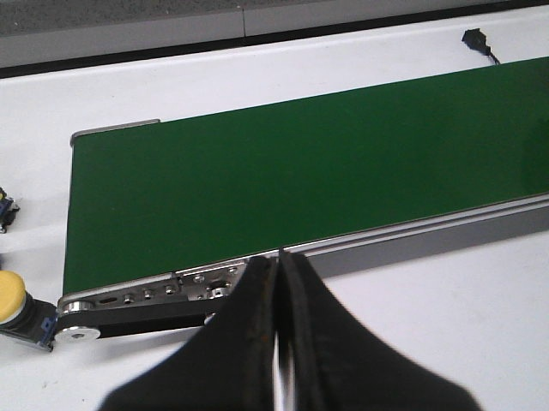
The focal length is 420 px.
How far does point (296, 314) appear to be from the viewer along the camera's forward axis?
8.6 cm

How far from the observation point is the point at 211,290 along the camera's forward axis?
32.2 centimetres

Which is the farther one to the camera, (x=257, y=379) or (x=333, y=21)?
(x=333, y=21)

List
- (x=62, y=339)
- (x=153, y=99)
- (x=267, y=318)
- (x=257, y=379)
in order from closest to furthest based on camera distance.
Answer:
(x=257, y=379)
(x=267, y=318)
(x=62, y=339)
(x=153, y=99)

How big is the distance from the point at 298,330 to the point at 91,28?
20.32 inches

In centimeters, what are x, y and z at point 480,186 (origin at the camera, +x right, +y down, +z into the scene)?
(16.4, 0.0, 33.8)

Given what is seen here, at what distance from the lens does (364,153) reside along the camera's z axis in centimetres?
35.9

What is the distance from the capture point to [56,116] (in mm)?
483

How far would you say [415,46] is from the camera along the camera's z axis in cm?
54.9

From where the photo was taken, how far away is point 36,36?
492mm

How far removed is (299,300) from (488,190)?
0.965ft

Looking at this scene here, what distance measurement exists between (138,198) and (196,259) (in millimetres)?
74

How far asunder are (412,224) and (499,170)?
9.2 centimetres

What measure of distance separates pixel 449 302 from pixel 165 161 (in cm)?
26.7

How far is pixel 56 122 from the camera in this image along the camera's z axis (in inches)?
18.77

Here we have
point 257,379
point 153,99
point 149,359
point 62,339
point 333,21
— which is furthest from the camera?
point 333,21

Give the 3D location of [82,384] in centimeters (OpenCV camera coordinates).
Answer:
(-14.5, 15.0, 32.0)

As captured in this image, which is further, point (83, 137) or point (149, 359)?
point (83, 137)

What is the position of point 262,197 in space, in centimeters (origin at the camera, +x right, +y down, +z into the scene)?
(-1.1, 0.9, 33.5)

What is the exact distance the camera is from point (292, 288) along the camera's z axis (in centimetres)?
9.8

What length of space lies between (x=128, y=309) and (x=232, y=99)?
0.284 m

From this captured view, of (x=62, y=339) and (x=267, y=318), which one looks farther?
(x=62, y=339)

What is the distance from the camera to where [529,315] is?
0.348 m
